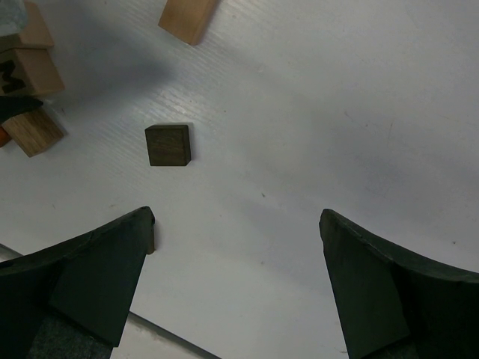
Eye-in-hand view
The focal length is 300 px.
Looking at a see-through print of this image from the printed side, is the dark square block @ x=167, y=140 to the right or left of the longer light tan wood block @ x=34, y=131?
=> right
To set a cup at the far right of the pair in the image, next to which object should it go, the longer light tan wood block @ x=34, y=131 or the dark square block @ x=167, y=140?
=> the dark square block
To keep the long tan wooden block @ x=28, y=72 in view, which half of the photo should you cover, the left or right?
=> right
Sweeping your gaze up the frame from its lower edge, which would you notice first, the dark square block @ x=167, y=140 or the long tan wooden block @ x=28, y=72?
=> the dark square block
